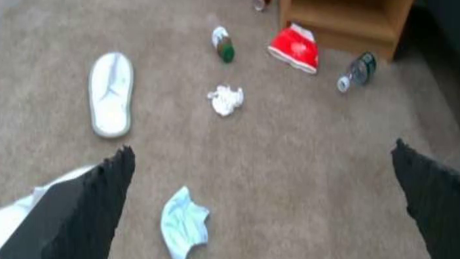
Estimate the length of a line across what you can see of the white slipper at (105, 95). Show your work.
Real size ≈ 9.9 cm
Opposite edges: (89, 95), (131, 95)
Size in the image = 131 − 89 = 42 px
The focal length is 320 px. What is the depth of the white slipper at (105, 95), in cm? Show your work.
Distance from the camera = focal length × real size / size in the image = 320 × 9.9 / 42 = 75.4 cm
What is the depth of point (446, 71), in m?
1.117
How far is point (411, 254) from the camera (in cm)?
65.9
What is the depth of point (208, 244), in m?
0.612
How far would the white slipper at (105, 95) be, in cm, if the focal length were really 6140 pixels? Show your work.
Distance from the camera = focal length × real size / size in the image = 6140 × 9.9 / 42 = 1447.3 cm
